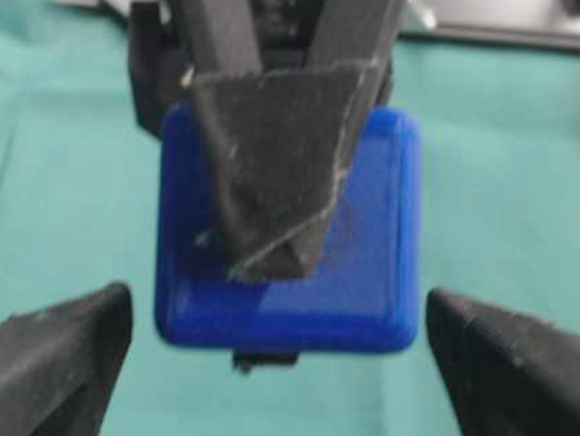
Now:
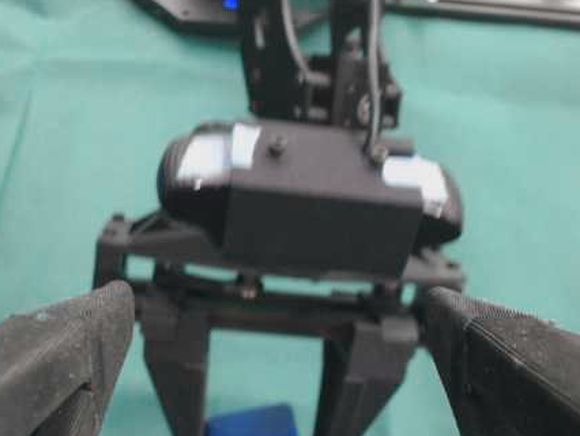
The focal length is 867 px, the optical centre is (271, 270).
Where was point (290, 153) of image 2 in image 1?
moved
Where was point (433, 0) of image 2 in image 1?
[432, 26]
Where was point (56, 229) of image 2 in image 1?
[38, 274]
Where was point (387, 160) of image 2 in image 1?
moved
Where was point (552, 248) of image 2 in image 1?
[556, 290]
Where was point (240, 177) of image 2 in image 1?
moved
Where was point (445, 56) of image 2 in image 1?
[445, 84]
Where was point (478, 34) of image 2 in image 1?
[478, 60]
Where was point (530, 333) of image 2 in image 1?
on the gripper
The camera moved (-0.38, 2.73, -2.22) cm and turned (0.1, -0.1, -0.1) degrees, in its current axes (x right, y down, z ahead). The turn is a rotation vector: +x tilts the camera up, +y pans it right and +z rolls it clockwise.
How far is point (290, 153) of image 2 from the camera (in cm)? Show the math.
In image 1: it moved, so can't triangulate
Estimated depth ≈ 24.0 cm
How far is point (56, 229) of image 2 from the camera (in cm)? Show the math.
In image 1: (38, 274)
Lens distortion: small
Corrected for the turn = (38, 274) rotated by (-0.1, 0.1, 0.1) degrees = (40, 275)
Disparity in y = 275 − 229 = 46 px
Pixels from centre = 275 − 270 = 5 px
Depth = (focal length × move down − pixels from centre × move ahead) ÷ disparity = (867 × 2.73 − 5 × (-2.22)) ÷ 46 = (2366.91 − (-11.1)) ÷ 46 = 2378.01 ÷ 46 = 51.7 cm
